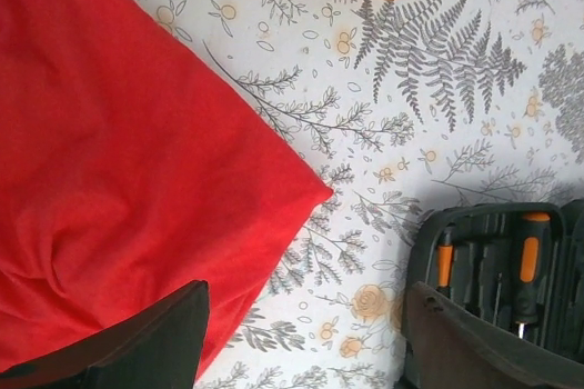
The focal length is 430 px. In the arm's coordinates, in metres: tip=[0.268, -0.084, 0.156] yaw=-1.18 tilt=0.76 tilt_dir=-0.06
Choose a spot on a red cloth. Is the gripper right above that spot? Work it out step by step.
Red cloth: pixel (120, 175)
Where the gripper would land: (235, 232)
Offset right in the picture ≈ -0.059 m
Offset up in the picture ≈ 0.034 m
Picture right, in the arm's axes = (cos(yaw), sin(yaw)) = (cos(-1.18), sin(-1.18)) = (0.381, -0.925)
Picture up, in the arm's axes = (-sin(yaw), cos(yaw)) = (0.925, 0.381)
Move = offset right × picture right + offset up × picture up = -0.059 × (0.381, -0.925) + 0.034 × (0.925, 0.381) = (0.009, 0.068) m
New position = tip + move = (0.268, -0.084) + (0.009, 0.068) = (0.277, -0.016) m
Distance to move = √(0.009² + 0.068²) = 0.069 m
Lined up (within 0.02 m)? 0.069 ≥ 0.02, so no
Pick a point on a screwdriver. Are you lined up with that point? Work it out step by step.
Screwdriver: pixel (532, 230)
Where the gripper would land: (235, 232)
Offset right in the picture ≈ 0.241 m
Offset up in the picture ≈ -0.018 m
Picture right, in the arm's axes = (cos(yaw), sin(yaw)) = (cos(-1.18), sin(-1.18)) = (0.381, -0.925)
Picture up, in the arm's axes = (-sin(yaw), cos(yaw)) = (0.925, 0.381)
Move = offset right × picture right + offset up × picture up = 0.241 × (0.381, -0.925) + (-0.018) × (0.925, 0.381) = (0.075, -0.230) m
New position = tip + move = (0.268, -0.084) + (0.075, -0.230) = (0.343, -0.314) m
Distance to move = √(0.075² + (-0.230)²) = 0.242 m
Lined up (within 0.02 m)? 0.242 ≥ 0.02, so no
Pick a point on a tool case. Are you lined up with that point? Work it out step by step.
Tool case: pixel (579, 269)
Where the gripper would land: (235, 232)
Offset right in the picture ≈ 0.319 m
Offset up in the picture ≈ -0.062 m
Picture right, in the arm's axes = (cos(yaw), sin(yaw)) = (cos(-1.18), sin(-1.18)) = (0.381, -0.925)
Picture up, in the arm's axes = (-sin(yaw), cos(yaw)) = (0.925, 0.381)
Move = offset right × picture right + offset up × picture up = 0.319 × (0.381, -0.925) + (-0.062) × (0.925, 0.381) = (0.064, -0.319) m
New position = tip + move = (0.268, -0.084) + (0.064, -0.319) = (0.332, -0.403) m
Distance to move = √(0.064² + (-0.319)²) = 0.325 m
Lined up (within 0.02 m)? 0.325 ≥ 0.02, so no
